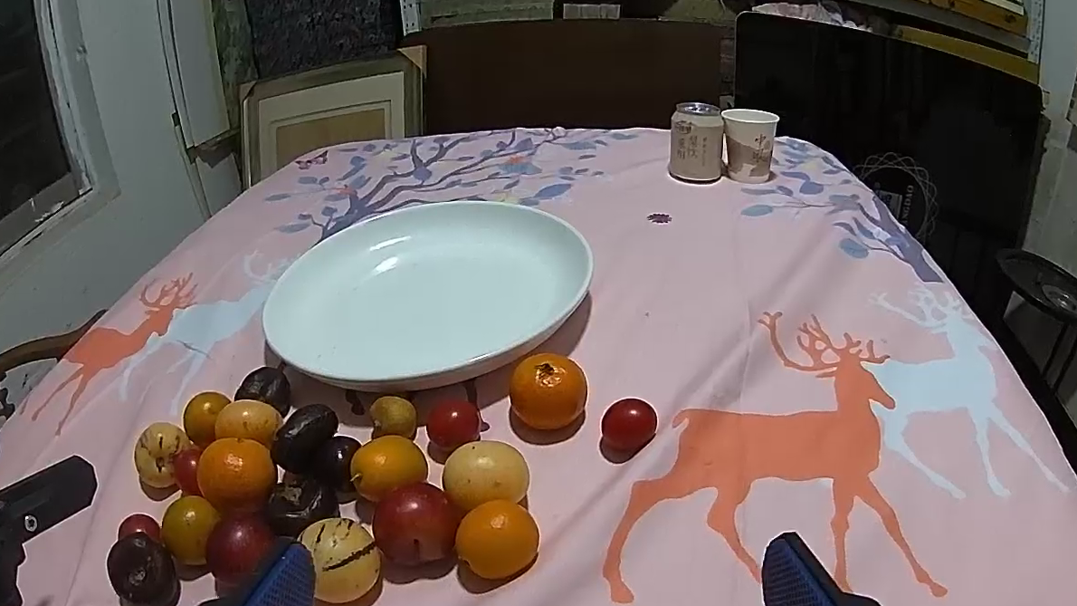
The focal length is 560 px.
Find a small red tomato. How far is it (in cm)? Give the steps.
Location: (631, 422)
Edges: (601, 425), (656, 425)
Size in pixels = 656 - 601 = 55 px
Physical size ≈ 3.0 cm
Distance = focal length · physical size / size in pixels = 560 · 3.0 / 55 = 30.5 cm
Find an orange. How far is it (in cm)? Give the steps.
Location: (495, 541)
Edges: (463, 561), (532, 518)
Size in pixels = √((532 - 463)² + (561 - 518)²) = 81 px
Physical size ≈ 3.7 cm
Distance = focal length · physical size / size in pixels = 560 · 3.7 / 81 = 25.6 cm
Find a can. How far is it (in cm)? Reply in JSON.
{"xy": [697, 128], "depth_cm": 58.8}
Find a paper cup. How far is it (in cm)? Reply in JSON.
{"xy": [747, 128], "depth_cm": 58.3}
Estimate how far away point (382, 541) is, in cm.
24.2
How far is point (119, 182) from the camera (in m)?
1.15
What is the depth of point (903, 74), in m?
1.08
